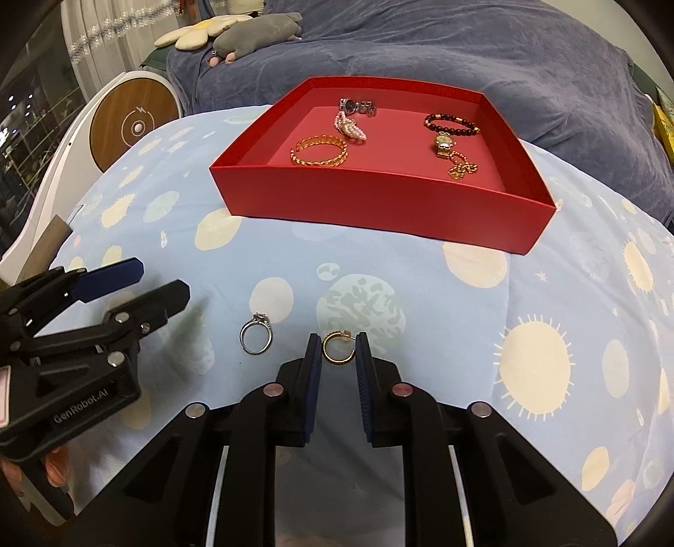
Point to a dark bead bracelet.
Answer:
(450, 125)

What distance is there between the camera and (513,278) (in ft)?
0.493

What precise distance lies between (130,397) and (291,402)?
0.062 m

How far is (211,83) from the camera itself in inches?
29.69

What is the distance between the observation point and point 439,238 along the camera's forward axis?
0.563 ft

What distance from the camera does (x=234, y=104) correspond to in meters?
0.797

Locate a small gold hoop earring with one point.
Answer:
(337, 349)

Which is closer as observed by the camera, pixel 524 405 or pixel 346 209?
pixel 524 405

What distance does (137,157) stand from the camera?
328 mm

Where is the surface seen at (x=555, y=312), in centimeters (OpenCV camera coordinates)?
(15.2, 2.7, 13.2)

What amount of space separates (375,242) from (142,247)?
0.701 ft

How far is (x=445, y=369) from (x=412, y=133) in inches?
10.01

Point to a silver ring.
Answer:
(257, 333)

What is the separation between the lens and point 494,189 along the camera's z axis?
0.199 m

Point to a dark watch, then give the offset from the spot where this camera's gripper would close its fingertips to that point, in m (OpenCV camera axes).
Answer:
(357, 104), offset (0.026, -0.261, 0.163)

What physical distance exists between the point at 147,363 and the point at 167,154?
320 millimetres

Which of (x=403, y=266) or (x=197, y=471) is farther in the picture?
(x=403, y=266)

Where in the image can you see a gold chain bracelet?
(319, 152)

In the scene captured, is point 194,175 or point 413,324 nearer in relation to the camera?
point 413,324

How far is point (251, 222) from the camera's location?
7.67 inches

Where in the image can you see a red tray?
(379, 202)

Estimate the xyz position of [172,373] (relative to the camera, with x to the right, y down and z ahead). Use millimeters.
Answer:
(-104, 64, 131)

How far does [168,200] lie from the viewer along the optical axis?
0.229m
